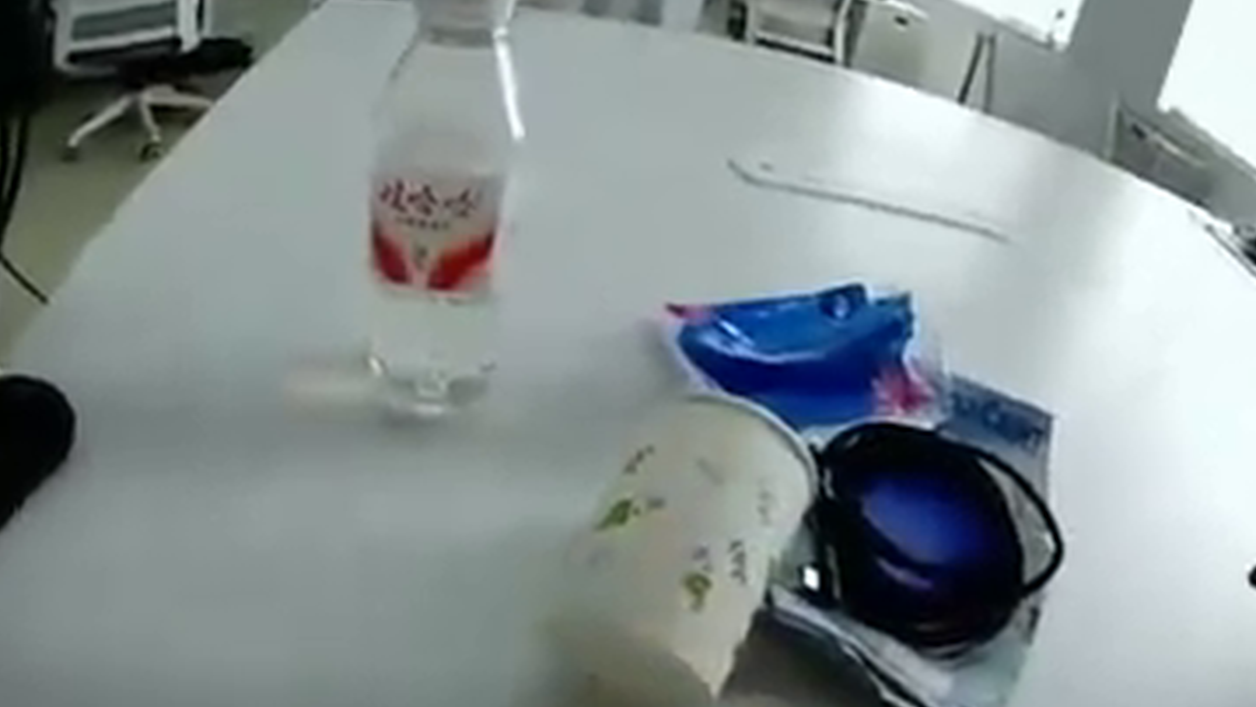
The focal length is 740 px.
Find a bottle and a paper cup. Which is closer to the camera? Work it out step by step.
Bottle: at (446, 131), depth ≈ 21.7 cm
Paper cup: at (673, 561), depth ≈ 18.9 cm
Compare the depths: 18.9 < 21.7
Closer to the camera: paper cup
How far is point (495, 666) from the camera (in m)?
0.219
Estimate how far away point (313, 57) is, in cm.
66.8
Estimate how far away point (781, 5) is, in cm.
284.2
